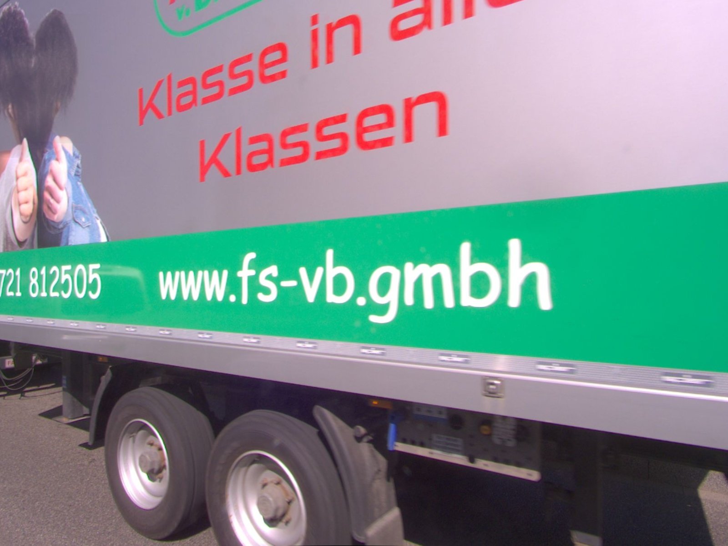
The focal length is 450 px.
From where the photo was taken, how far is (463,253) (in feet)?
5.09

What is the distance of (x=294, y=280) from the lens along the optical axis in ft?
6.16

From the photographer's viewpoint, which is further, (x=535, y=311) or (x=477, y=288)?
(x=535, y=311)

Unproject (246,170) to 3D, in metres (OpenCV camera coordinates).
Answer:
(-0.54, -0.45, 2.04)

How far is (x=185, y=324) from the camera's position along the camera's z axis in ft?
7.39

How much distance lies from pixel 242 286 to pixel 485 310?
109 centimetres

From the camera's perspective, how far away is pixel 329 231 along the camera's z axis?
1682mm

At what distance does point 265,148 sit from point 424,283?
970 mm

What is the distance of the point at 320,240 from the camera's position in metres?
1.90

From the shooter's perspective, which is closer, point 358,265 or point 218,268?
point 358,265

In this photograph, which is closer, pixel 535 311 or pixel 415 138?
pixel 415 138

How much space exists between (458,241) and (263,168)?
1001mm

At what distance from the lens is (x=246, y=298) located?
2.03 metres

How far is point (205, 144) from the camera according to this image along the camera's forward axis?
2222 millimetres

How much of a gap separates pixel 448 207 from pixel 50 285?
20.2 feet

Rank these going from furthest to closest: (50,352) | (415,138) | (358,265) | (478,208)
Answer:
(50,352) > (358,265) > (415,138) > (478,208)

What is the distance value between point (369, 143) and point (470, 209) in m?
0.55

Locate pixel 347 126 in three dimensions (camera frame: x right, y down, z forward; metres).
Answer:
(-0.06, -0.49, 1.57)

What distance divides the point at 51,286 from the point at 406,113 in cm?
606

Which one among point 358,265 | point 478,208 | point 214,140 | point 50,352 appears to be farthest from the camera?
point 50,352

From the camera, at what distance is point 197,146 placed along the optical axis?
221 centimetres

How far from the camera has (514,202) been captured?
152 cm

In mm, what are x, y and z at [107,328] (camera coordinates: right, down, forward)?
(-1512, 316, 2558)
